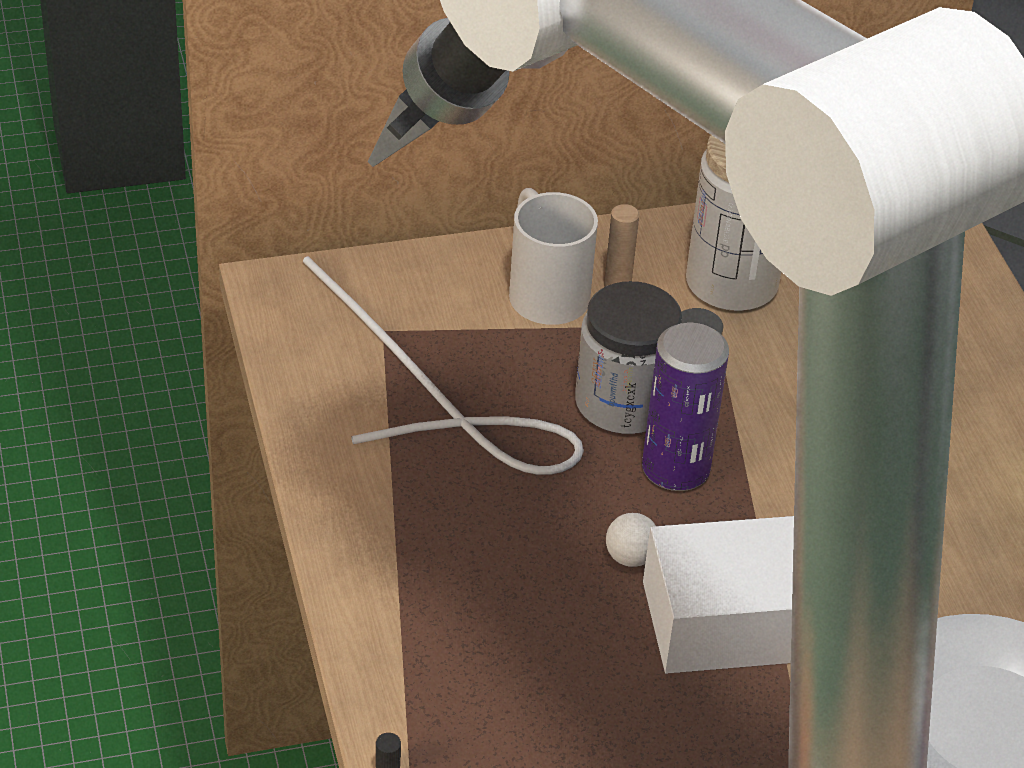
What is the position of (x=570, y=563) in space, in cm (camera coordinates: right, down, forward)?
(4.3, 13.3, 174.6)

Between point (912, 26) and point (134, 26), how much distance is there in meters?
2.03

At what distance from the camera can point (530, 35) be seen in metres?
1.24

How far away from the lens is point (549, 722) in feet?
5.38

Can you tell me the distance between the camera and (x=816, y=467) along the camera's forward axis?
3.882ft

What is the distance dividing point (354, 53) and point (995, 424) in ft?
1.95

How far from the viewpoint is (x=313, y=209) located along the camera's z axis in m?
2.01

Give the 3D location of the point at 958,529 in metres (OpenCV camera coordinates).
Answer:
(0.340, 0.111, 1.791)

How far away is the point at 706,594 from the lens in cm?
164.9

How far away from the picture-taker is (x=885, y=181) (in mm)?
1038

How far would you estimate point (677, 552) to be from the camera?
1.68 meters

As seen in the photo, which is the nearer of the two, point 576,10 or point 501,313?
point 576,10

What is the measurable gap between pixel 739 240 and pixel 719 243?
1.8 cm

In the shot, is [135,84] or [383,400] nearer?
[383,400]

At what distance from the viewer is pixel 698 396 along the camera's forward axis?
172.9 centimetres

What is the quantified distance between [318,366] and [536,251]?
0.20 metres

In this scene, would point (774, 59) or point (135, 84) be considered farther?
point (135, 84)
